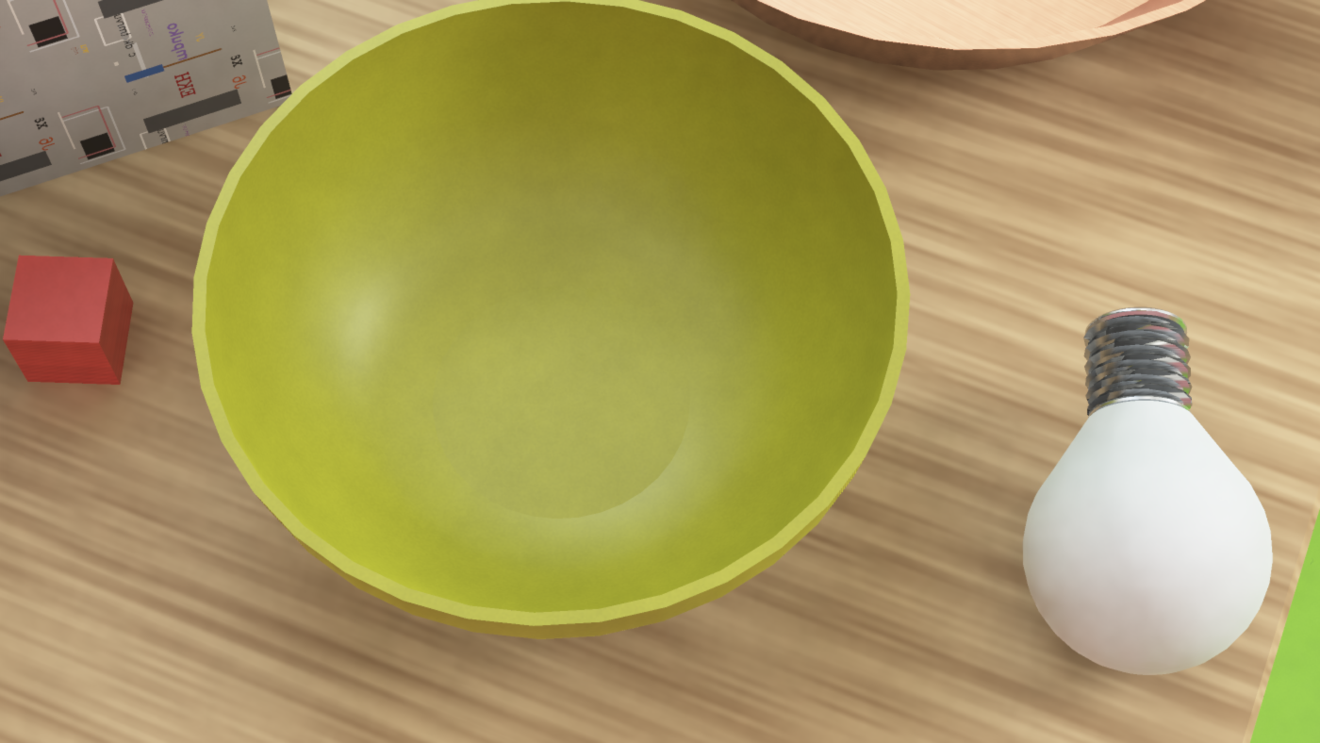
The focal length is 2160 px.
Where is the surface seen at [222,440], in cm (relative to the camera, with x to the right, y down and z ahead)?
(-9.8, 1.6, 48.6)

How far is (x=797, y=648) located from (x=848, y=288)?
3.53 inches

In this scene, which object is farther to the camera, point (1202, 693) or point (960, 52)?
point (960, 52)

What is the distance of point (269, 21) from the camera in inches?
22.36

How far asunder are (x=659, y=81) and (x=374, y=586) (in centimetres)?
16.0

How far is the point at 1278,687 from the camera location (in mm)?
1285

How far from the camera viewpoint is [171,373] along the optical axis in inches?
22.30

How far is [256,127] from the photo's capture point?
1.968 feet

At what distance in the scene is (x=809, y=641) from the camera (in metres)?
0.54

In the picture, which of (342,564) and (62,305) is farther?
(62,305)

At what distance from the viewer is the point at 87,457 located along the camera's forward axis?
1.823ft

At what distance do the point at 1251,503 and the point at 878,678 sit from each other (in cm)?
9.9

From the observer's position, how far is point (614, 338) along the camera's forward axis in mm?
567

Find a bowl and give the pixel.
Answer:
[551, 314]

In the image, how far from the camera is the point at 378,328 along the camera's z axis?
56.1 cm

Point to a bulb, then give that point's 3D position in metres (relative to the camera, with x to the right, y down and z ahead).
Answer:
[1145,514], at (0.109, 0.032, 0.488)

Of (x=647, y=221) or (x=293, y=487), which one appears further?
(x=647, y=221)

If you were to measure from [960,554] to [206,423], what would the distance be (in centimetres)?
19.6

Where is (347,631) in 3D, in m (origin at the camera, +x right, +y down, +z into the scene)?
(-0.077, 0.064, 0.535)
